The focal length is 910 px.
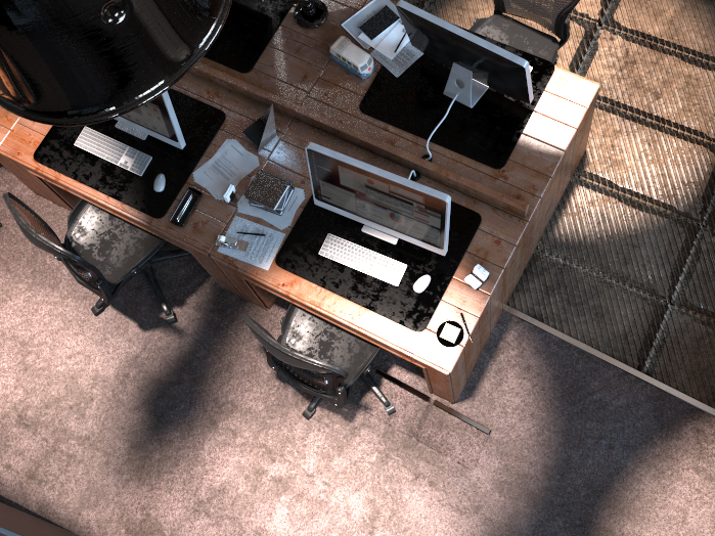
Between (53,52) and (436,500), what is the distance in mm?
3936

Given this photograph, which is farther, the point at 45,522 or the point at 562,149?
the point at 45,522

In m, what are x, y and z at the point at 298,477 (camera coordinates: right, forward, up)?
(-0.32, 4.93, -1.13)

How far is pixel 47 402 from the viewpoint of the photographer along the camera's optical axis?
17.3 ft

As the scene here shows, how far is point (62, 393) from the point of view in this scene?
5.28 meters

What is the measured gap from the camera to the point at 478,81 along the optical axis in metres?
4.61

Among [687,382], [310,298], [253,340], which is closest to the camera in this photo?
[310,298]

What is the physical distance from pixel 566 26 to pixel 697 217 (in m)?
1.33

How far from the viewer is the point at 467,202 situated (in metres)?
4.55

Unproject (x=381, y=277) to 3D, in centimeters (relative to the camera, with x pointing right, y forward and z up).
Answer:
(12, 446, -5)

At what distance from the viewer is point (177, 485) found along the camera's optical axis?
501 cm

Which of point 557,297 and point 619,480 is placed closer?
point 619,480

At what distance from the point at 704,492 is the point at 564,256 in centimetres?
148

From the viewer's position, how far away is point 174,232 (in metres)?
4.71

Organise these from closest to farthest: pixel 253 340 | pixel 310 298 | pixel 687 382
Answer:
pixel 310 298, pixel 687 382, pixel 253 340

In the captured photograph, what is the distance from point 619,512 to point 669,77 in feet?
8.62

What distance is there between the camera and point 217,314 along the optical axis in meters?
5.32

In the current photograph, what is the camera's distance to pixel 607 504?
4.66 metres

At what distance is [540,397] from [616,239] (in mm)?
1030

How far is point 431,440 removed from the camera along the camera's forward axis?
4.89 m

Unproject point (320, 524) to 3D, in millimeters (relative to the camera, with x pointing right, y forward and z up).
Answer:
(-194, 4839, -1364)

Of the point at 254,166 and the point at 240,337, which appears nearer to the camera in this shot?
the point at 254,166

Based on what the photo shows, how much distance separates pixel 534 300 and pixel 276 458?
168cm
